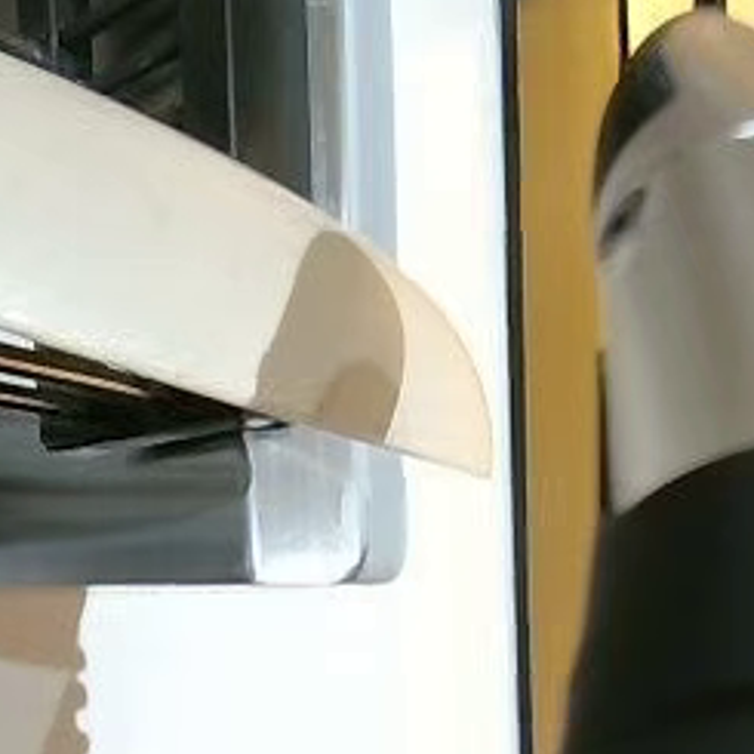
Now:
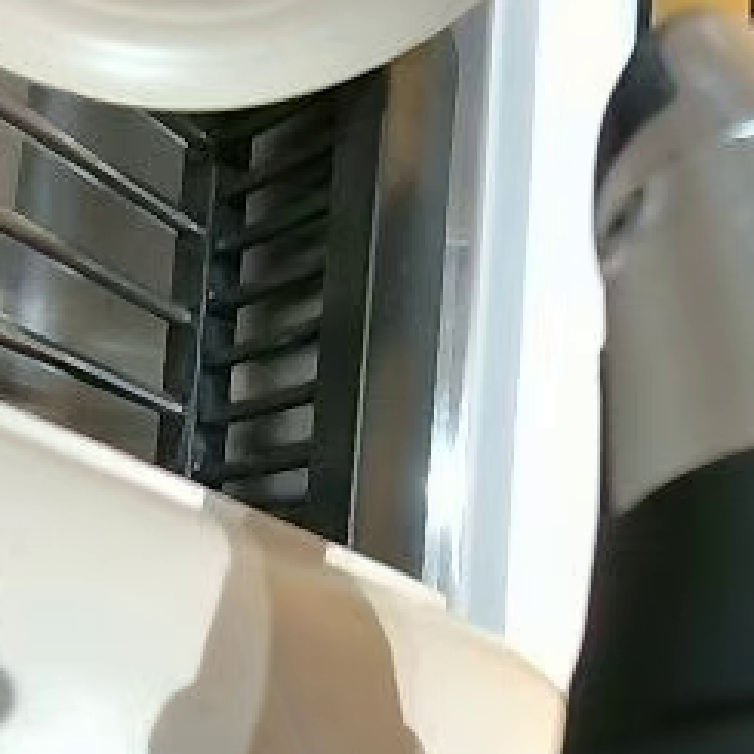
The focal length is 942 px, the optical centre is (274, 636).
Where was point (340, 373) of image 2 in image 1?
[208, 96]
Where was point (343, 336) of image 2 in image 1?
[206, 54]
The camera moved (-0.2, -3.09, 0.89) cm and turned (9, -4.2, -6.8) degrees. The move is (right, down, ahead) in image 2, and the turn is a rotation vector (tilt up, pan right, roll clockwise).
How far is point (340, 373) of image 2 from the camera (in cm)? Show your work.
Match in image 1: (208, 96)
Lens distortion: small
Corrected for the turn = (208, 96) rotated by (-9, 4.2, 6.8) degrees = (331, 278)
Disparity in y = 278 - 373 = -95 px
Pixels from centre = 278 - 636 = -358 px
Depth = (focal length × move down - pixels from centre × move ahead) / disparity = (942 × (-3.09) - (-358) × 0.89) / (-95) = (-2910.78 - (-318.62)) / (-95) = -2592.16 / (-95) = 27.3 cm
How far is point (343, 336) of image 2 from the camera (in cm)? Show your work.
Match in image 1: (206, 54)
Lens distortion: small
Corrected for the turn = (206, 54) rotated by (-9, 4.2, 6.8) degrees = (333, 242)
Disparity in y = 242 - 336 = -94 px
Pixels from centre = 242 - 636 = -394 px
Depth = (focal length × move down - pixels from centre × move ahead) / disparity = (942 × (-3.09) - (-394) × 0.89) / (-94) = (-2910.78 - (-350.66)) / (-94) = -2560.12 / (-94) = 27.2 cm
